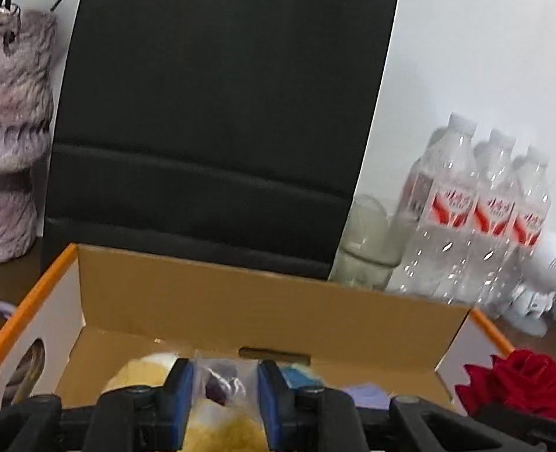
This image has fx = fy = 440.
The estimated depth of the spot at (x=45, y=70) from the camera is 333 mm.
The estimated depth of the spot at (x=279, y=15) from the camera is 324 mm.
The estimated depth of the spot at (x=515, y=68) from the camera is 468 mm.
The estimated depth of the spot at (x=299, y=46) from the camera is 330 mm.
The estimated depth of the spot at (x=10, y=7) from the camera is 277 mm.
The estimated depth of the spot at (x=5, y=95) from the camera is 300 mm.
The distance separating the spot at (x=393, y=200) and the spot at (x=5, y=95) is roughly 425 mm.
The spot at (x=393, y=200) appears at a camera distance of 511 mm.
